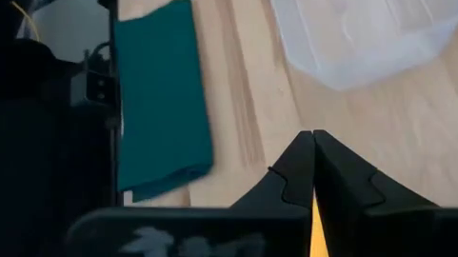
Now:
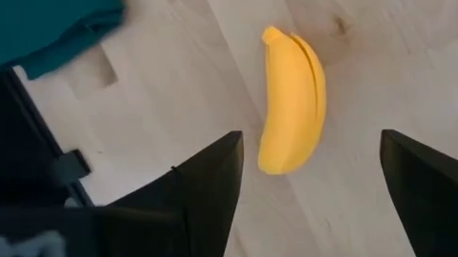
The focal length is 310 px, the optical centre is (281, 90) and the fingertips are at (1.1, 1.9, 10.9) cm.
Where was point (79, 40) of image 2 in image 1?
[177, 179]
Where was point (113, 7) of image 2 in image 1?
[207, 162]
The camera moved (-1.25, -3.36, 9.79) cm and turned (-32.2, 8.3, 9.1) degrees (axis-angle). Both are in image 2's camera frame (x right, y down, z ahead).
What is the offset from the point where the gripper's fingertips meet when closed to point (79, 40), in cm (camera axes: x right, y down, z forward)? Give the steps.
Same point in image 1: (177, 179)
Lens distortion: small
With the camera's turn undone = (177, 179) rotated by (32.2, -8.3, -9.1) degrees = (127, 21)
Shift in x = 127 - 79 = 48 px
Pixels from centre = 127 - 281 = -154 px
Depth = (focal length · move right - pixels from centre · move ahead) / shift = (310 · (-1.25) - (-154) · 9.79) / 48 = (-387.5 - (-1507.66)) / 48 = 1120.16 / 48 = 23.3 cm
Right of the camera ≈ -15.4 cm
Down from the camera ≈ -3.8 cm
Offset = (right, down, depth) - fingertips = (-15.4, -3.8, 23.3) - (1.1, 1.9, 10.9) = (-16.5, -5.7, 12.4) cm
Is that point where the fingertips would close? no
